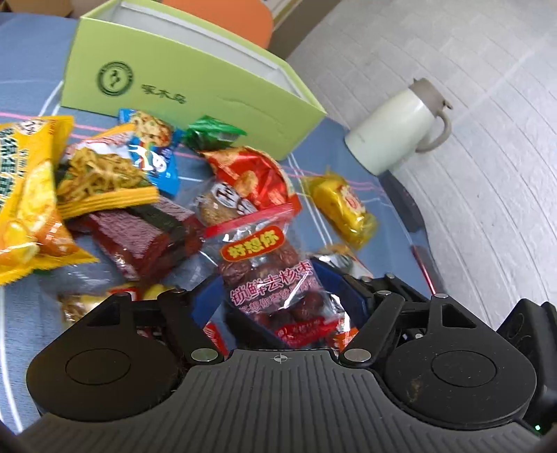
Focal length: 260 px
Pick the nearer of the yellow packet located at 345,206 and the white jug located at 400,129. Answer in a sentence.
Of the yellow packet located at 345,206 and the white jug located at 400,129, nearest the camera position is the yellow packet.
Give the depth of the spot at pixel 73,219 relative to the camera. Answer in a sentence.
Looking through the camera, the spot at pixel 73,219 is about 109 mm away.
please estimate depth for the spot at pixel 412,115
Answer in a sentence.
Relative to the camera, the spot at pixel 412,115 sits at a depth of 489 mm.
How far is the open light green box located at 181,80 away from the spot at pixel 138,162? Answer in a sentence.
The straight-line distance between the open light green box located at 181,80 and the spot at pixel 138,162 is 90 mm.
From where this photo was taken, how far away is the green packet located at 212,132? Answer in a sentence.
In camera coordinates, the green packet located at 212,132 has a depth of 223 mm.
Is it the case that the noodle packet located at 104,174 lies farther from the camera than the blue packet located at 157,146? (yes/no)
No.
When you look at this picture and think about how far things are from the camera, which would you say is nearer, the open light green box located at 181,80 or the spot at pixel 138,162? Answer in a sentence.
Out of the open light green box located at 181,80 and the spot at pixel 138,162, closest to the camera is the spot at pixel 138,162.
